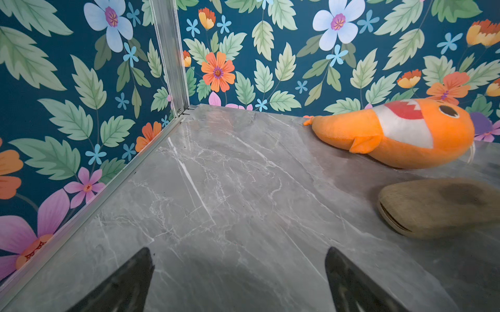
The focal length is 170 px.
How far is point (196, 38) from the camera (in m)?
0.41
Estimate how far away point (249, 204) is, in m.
0.23
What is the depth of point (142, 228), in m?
0.21
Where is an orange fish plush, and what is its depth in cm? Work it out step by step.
Position in the image: (417, 133)
Edges: (386, 103), (393, 166)
Span in pixels = √((393 − 386)² + (166 − 103)²) = 63 px
Physical span ≈ 9.3 cm
Distance = focal length × physical span / span in pixels = 170 × 9.3 / 63 = 25.1 cm
